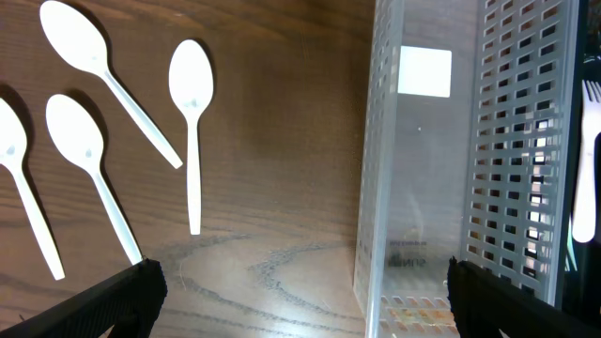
The distance from the gripper fingertips to the fork is what? In centimetres, please. Leave out the unit.
=> 33.9
Suppose you drive the end effector forward by 9 cm. Would you still come up short of the white plastic spoon at (x=191, y=74)? Reply YES or NO.
=> YES
For the fingers to point straight at the white plastic spoon at (x=191, y=74), how much horizontal and vertical travel is needed? In centimetres, please.
=> 9.9 to the left, 2.9 up
